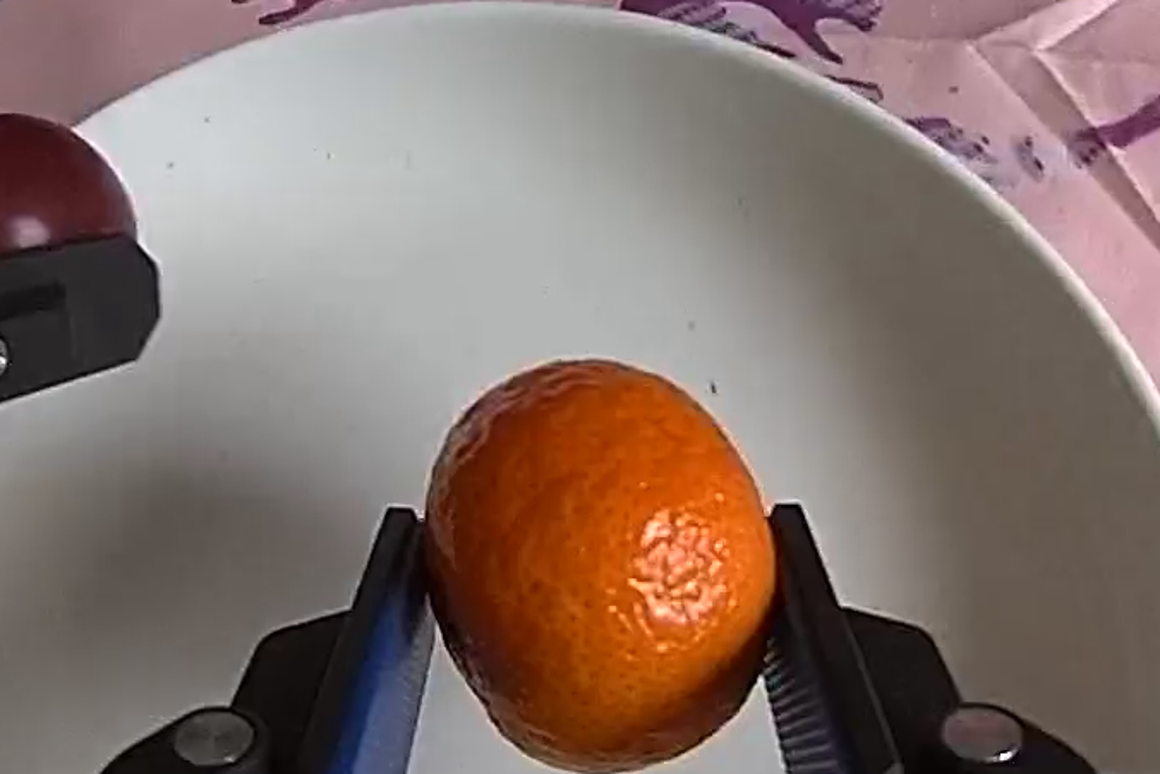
A person stands across from the camera looking straight at it. To that person, is the orange mandarin at (599, 584) on the right or left side of the plum? -> left
Quick one: tapping the plum to move it nearer the orange mandarin at (599, 584). right or left side, as seen in the image? -> left
